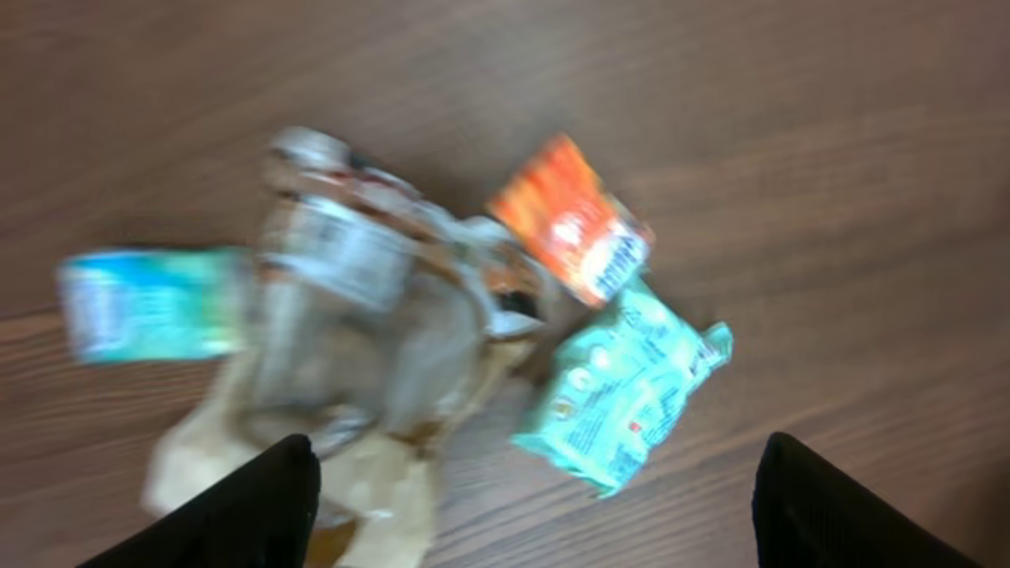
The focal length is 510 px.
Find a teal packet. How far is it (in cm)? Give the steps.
Location: (636, 362)
Edge pixels: (554, 465), (675, 315)
Size in pixels = √((675 − 554)² + (465 − 315)²) = 193 px
Physical size ≈ 10.0 cm
Depth = focal length × physical size ÷ size in pixels = 510 × 10.0 ÷ 193 = 26.4 cm
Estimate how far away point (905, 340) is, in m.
0.308
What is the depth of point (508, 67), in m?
0.255
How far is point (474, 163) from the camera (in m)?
0.264
